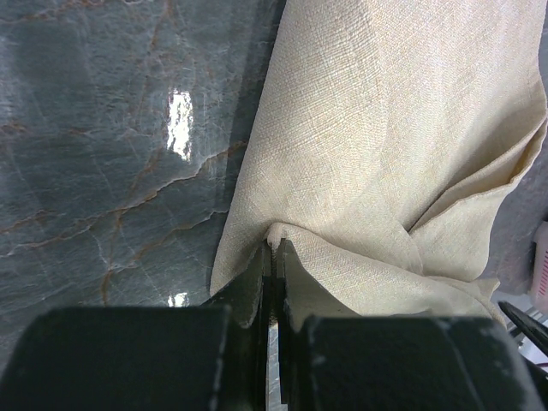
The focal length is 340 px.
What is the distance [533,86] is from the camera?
22.8 cm

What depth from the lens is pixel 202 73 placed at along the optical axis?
11.1 cm

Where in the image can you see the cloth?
(385, 128)

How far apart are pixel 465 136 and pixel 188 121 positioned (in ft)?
0.58

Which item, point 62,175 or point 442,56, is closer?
point 62,175

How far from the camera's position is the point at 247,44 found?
0.378 feet

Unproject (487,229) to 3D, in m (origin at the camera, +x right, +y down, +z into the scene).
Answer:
(0.158, 0.018, 0.251)

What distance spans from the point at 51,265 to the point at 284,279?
7.8cm

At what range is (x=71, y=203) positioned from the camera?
0.10m

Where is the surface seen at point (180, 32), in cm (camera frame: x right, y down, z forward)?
(-3.0, -5.3, 10.2)

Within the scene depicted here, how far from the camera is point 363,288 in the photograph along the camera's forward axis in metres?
0.18

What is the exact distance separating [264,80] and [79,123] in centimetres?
6.4

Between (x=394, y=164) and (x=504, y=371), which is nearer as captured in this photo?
(x=504, y=371)

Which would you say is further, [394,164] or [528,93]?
[528,93]

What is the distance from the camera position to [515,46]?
0.20 meters

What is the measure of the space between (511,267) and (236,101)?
1.396 feet

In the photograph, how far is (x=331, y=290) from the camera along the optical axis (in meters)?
0.17

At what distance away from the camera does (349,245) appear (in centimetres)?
17.8
